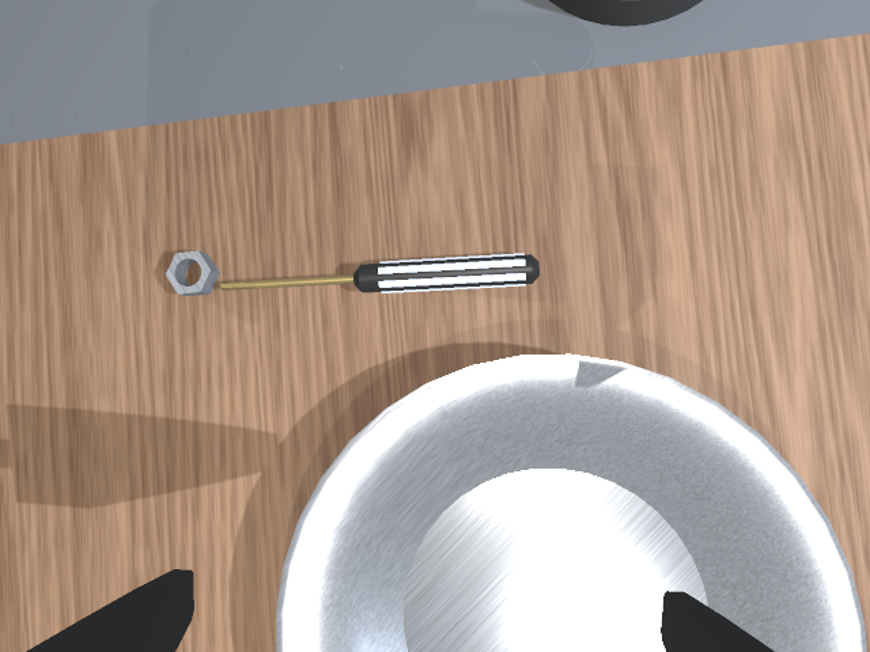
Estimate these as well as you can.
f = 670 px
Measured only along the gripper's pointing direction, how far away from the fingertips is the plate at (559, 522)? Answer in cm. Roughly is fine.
10 centimeters.

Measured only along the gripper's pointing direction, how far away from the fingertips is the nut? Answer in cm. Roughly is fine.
14 centimeters.

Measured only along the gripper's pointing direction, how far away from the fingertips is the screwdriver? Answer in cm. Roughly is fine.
12 centimeters.

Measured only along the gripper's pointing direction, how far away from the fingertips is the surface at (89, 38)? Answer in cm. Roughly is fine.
16 centimeters.

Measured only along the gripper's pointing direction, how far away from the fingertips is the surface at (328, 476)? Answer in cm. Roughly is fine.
10 centimeters.

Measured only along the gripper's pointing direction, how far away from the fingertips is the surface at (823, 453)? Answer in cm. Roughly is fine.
10 centimeters.

